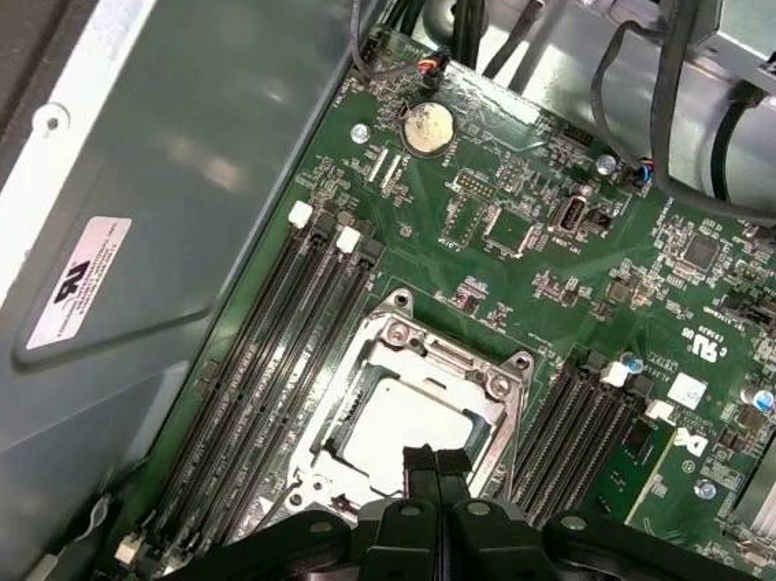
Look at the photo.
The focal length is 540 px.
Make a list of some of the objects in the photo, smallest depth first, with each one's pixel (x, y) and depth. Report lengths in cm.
black memory slot: [596, 429], 21.8 cm
black memory slot: [564, 438], 21.8 cm
black memory slot: [331, 276], 21.8 cm
black memory slot: [208, 412], 22.1 cm
black memory slot: [212, 458], 22.1 cm
black cable: [609, 56], 22.3 cm
black cable: [745, 96], 22.4 cm

